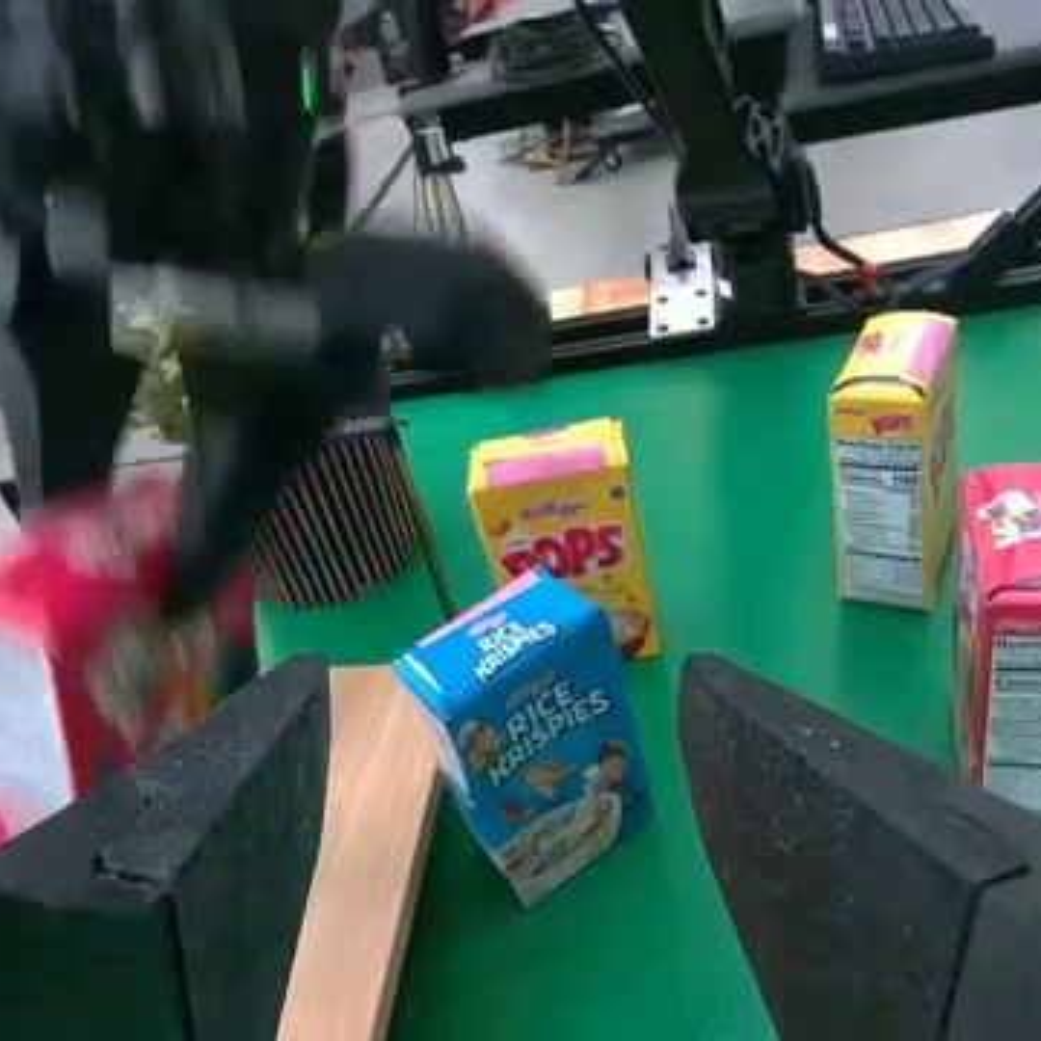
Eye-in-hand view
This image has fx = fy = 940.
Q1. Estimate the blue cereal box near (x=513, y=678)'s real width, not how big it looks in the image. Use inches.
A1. Approx. 3.0 inches

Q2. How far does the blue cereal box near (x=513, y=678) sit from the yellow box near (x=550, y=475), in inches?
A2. Approx. 4.8 inches

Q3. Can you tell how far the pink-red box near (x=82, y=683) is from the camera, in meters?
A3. Approx. 0.201 meters

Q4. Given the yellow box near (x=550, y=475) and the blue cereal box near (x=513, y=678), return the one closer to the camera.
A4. The blue cereal box

